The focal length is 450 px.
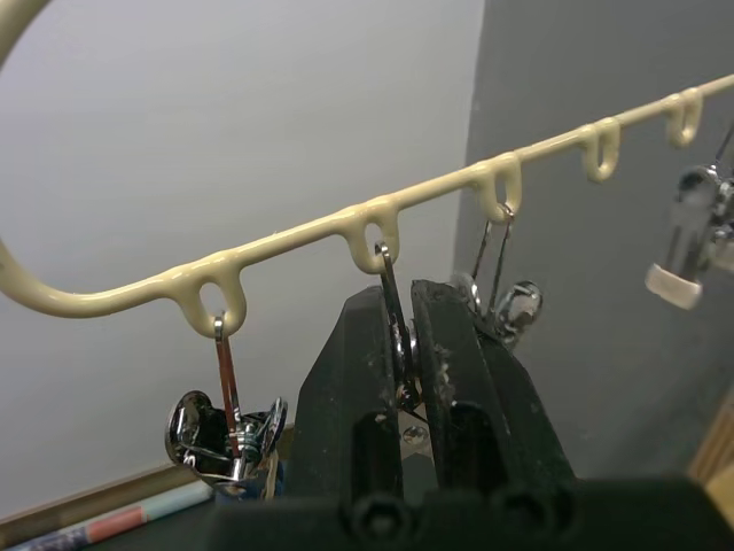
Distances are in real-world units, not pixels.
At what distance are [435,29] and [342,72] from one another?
190 mm

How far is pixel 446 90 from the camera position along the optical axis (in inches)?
34.09

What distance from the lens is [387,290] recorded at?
0.10m

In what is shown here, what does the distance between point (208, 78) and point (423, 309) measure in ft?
2.37

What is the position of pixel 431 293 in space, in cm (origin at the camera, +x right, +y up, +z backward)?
(1.2, -0.4, -9.0)

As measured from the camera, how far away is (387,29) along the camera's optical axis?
76.5 cm

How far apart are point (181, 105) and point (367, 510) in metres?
0.76

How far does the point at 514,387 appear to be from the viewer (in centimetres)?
7.0

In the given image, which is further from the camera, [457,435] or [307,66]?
[307,66]

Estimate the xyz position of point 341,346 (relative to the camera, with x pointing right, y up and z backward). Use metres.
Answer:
(-0.005, -0.012, -0.078)

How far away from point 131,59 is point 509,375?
73.6 centimetres

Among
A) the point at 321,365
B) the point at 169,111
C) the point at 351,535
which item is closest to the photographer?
the point at 351,535

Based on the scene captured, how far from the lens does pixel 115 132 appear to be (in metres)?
0.66

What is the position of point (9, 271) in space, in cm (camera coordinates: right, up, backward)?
(-7.1, 0.1, -8.7)

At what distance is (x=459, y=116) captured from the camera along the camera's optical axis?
2.969 feet

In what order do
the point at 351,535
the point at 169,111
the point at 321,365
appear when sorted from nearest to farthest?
the point at 351,535, the point at 321,365, the point at 169,111

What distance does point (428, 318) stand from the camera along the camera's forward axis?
0.266 ft

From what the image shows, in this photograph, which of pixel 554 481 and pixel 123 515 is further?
pixel 123 515

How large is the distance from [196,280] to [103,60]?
2.247ft

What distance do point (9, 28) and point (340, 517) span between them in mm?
89

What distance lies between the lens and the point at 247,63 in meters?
0.70

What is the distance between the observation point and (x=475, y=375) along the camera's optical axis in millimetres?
69

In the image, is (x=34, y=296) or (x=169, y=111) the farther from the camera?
(x=169, y=111)
